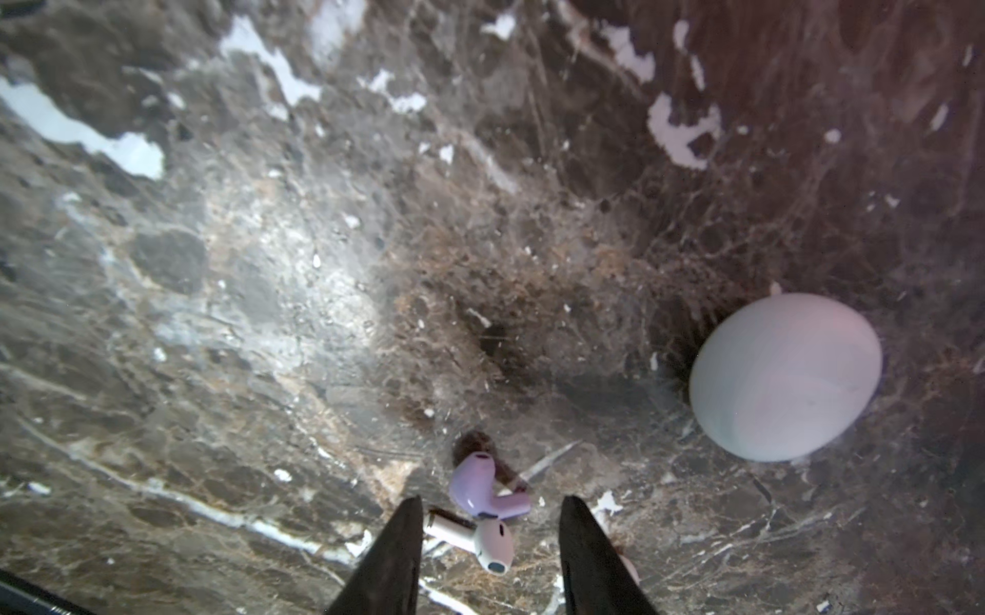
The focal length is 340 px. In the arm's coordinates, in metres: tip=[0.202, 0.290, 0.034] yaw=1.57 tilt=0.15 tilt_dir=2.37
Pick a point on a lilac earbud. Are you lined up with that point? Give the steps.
Lilac earbud: pixel (473, 477)
Where the gripper would land: (484, 467)
Offset right in the image ~ -0.003 m
Offset up in the image ~ -0.002 m
Image right, in the arm's axes = (cos(yaw), sin(yaw)) = (cos(1.57), sin(1.57)) = (0.001, 1.000)
Image up, in the arm's axes = (-sin(yaw), cos(yaw)) = (-1.000, 0.001)
Move = offset right * image right + offset up * image up = -0.003 * (0.001, 1.000) + (-0.002) * (-1.000, 0.001) = (0.002, -0.003) m
Goal = tip + move = (0.202, 0.290) + (0.002, -0.003) = (0.204, 0.287) m
Distance to move = sqrt(0.002**2 + (-0.003)**2) = 0.004 m
Lined up (within 0.02 m)? 0.004 < 0.02, so yes
